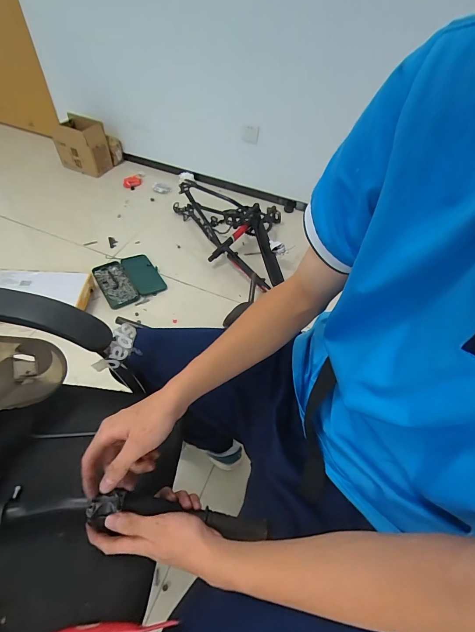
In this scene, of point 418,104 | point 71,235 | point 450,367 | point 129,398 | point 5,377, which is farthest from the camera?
point 71,235

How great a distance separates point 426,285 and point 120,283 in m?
1.23

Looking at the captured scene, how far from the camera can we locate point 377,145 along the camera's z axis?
0.25 meters

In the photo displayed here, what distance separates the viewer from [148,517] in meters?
0.35

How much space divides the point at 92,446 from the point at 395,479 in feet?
1.18

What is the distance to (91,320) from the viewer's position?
0.42 metres

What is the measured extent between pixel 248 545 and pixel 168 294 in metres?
1.06

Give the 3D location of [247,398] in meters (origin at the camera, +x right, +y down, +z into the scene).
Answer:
(0.017, 0.136, 0.516)

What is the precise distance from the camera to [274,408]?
18.94 inches

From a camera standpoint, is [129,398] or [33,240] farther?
[33,240]

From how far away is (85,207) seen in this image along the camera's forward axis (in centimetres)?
166.7

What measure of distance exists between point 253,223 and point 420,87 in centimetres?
130.4

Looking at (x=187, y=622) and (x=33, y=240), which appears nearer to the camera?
(x=187, y=622)

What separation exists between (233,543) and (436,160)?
1.330ft

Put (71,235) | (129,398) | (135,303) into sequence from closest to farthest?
(129,398), (135,303), (71,235)

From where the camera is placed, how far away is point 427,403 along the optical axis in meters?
0.28

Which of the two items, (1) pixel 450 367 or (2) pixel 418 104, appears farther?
(1) pixel 450 367

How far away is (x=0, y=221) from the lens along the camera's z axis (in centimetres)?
149.1

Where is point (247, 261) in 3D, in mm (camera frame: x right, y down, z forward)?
(47, -252, 1428)

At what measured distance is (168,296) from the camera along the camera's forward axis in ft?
4.24

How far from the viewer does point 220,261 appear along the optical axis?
143.0 cm

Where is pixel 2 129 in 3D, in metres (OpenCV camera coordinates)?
(-1.526, -1.210, 1.995)

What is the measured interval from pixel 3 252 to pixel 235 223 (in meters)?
1.07
